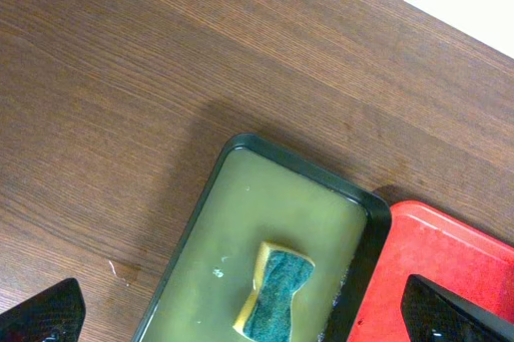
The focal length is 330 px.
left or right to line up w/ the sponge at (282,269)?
right
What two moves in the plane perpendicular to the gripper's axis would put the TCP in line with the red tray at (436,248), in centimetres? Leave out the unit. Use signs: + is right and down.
22.5, 16.7
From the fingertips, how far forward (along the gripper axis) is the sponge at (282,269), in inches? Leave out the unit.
6.9
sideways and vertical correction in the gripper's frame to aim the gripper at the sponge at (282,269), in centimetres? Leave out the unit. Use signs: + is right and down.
3.7, 14.7
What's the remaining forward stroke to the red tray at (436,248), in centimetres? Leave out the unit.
23.4
